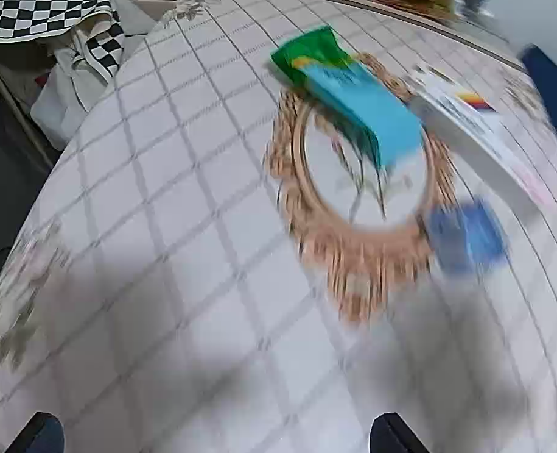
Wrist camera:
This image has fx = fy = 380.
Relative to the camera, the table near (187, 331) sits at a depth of 33.0 cm.
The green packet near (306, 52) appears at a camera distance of 51.6 cm.
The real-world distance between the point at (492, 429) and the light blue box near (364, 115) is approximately 39.6 cm.
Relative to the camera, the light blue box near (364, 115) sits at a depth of 46.2 cm.
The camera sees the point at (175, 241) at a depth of 38.1 cm.
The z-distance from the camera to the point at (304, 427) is 29.7 cm.
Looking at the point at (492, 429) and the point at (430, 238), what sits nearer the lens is the point at (492, 429).
